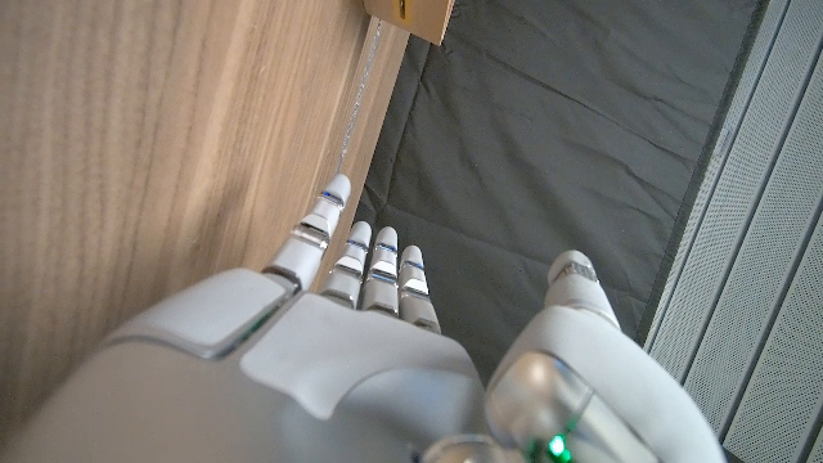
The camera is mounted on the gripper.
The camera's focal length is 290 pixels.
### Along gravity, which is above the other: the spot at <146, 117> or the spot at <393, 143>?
the spot at <393, 143>

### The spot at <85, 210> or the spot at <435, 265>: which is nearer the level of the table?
the spot at <85, 210>

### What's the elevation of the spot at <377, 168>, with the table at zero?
1.5 cm

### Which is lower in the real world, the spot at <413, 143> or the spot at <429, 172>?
the spot at <413, 143>

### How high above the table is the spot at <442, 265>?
22.9 cm

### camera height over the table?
10.6 cm

